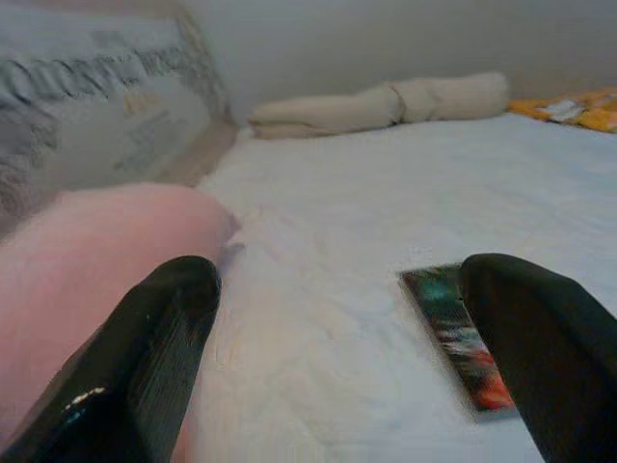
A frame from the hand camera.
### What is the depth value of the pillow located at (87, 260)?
33.4 cm

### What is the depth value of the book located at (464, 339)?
40.5 cm

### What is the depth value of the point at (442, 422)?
34.1 cm

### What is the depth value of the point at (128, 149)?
77.7 cm

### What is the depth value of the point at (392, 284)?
51.2 cm

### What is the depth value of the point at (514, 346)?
8.1 cm

